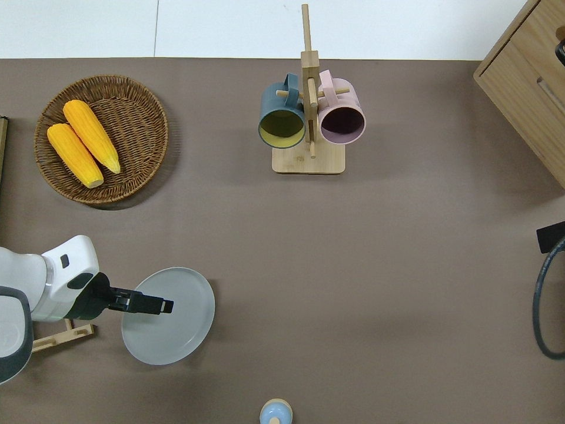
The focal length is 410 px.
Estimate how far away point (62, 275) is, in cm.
54.0
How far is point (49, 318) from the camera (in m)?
0.552
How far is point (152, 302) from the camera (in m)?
0.661
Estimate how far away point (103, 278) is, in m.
0.619
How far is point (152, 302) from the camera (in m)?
0.661
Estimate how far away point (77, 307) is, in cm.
57.7
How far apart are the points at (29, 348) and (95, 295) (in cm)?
12.6
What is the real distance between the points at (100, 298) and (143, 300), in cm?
5.9
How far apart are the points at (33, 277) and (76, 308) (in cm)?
8.1
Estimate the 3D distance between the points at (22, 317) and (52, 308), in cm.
7.0
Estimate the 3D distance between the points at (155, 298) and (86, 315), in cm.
9.6
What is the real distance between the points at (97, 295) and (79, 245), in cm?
8.7
